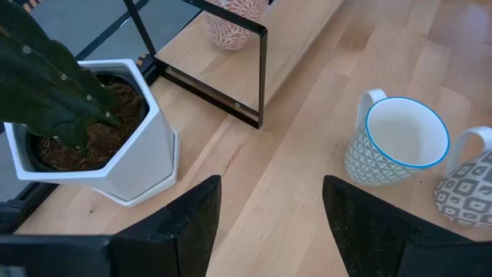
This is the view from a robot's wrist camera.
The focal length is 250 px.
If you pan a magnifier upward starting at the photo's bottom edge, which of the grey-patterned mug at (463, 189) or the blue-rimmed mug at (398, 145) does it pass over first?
The grey-patterned mug.
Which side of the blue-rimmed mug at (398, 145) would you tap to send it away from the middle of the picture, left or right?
Left.
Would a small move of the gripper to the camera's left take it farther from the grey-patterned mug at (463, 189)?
Yes.
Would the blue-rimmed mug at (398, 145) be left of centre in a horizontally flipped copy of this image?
Yes.
